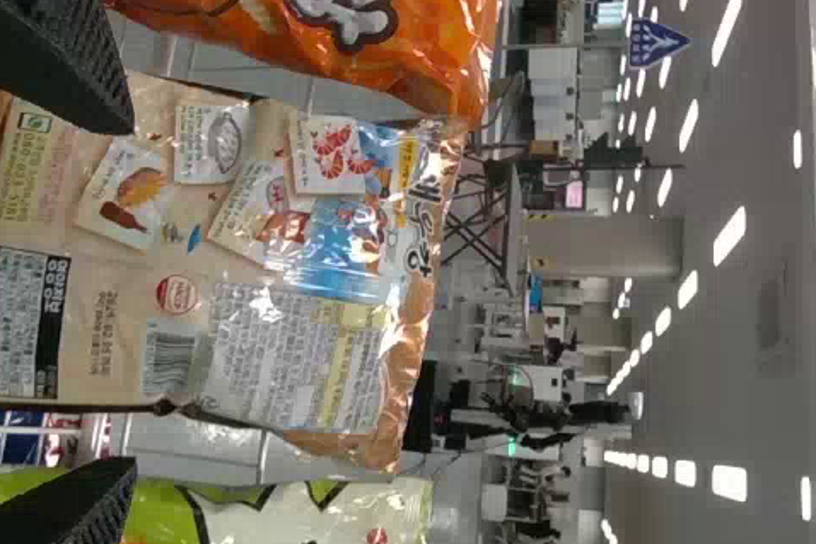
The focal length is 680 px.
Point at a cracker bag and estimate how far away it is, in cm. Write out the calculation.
Position in the image: (219, 263)
Edges: (166, 412), (218, 92)
Apparent size = √((218 − 166)² + (412 − 92)²) = 324 px
True size ≈ 13.6 cm
Distance from the camera = focal length × true size ÷ apparent size = 680 × 13.6 ÷ 324 = 28.5 cm
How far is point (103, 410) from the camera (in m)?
0.273
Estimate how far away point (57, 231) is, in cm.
25.4
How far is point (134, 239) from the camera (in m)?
0.257
